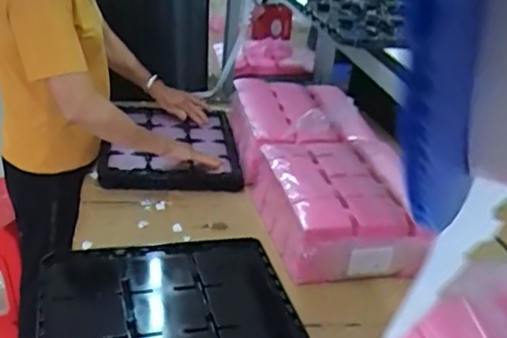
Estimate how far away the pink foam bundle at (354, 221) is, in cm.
117.2
